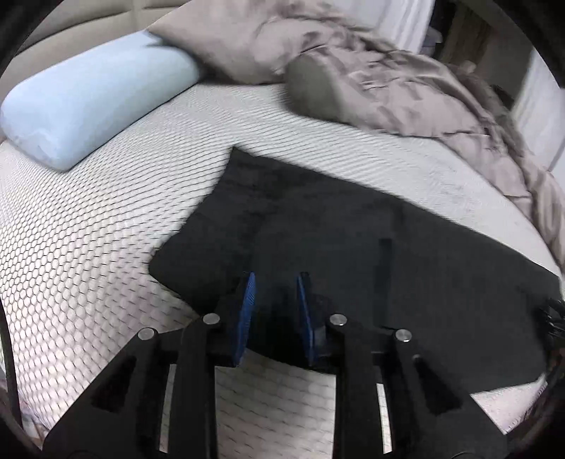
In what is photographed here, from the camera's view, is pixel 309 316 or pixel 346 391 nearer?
pixel 346 391

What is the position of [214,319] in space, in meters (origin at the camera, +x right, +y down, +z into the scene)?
(-0.024, 0.035, 0.076)

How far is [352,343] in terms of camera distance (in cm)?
6.3

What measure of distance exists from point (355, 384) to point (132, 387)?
0.06m

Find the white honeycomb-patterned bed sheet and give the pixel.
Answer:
[88, 254]

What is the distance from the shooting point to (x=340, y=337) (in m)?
0.07

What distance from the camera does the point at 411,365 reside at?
0.161 ft

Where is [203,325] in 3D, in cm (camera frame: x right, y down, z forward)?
(-2.7, 3.7, 7.2)

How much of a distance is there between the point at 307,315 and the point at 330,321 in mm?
11

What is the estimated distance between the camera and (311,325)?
0.253 feet

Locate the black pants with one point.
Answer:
[353,240]

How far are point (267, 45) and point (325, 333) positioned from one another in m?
0.58

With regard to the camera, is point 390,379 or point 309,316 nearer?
point 390,379

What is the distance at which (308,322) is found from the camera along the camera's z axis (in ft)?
0.26

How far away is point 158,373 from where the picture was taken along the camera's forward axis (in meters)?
0.05

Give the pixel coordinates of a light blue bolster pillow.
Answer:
(88,92)

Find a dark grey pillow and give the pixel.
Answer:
[314,88]

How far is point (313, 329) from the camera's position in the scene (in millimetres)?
75

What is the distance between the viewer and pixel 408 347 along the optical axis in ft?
0.19
